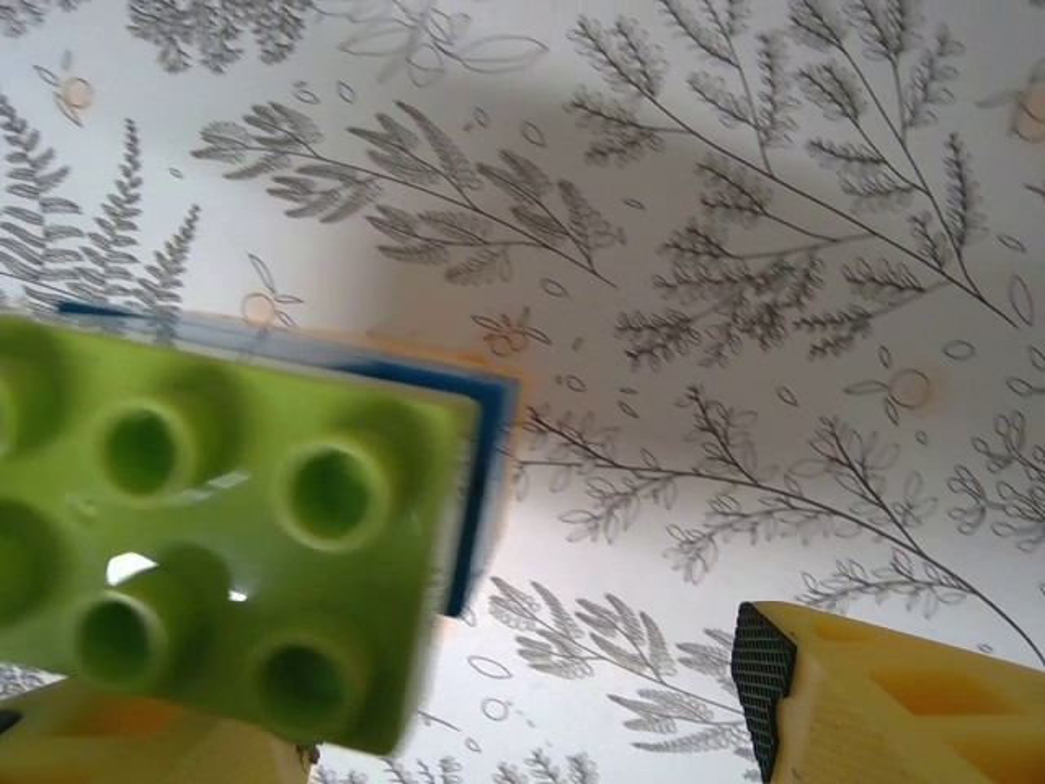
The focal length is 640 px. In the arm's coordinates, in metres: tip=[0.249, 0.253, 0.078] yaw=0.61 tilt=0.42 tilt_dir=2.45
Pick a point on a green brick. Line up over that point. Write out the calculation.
Green brick: at (213, 523)
Where the gripper would land: (562, 525)
Error right in the picture ≈ -0.024 m
Error up in the picture ≈ 0.027 m
Picture right, in the arm's axes = (cos(yaw), sin(yaw)) = (cos(0.61), sin(0.61)) = (0.820, 0.573)
Picture up, in the arm's axes = (-sin(yaw), cos(yaw)) = (-0.573, 0.820)
Move = error right × picture right + error up × picture up = -0.024 × (0.820, 0.573) + 0.027 × (-0.573, 0.820) = (-0.035, 0.008) m
New position = tip + move = (0.249, 0.253) + (-0.035, 0.008) = (0.214, 0.261) m
Distance to move = √((-0.035)² + 0.008²) = 0.036 m
Lined up before the move (within 0.02 m)? 0.036 ≥ 0.02, so no
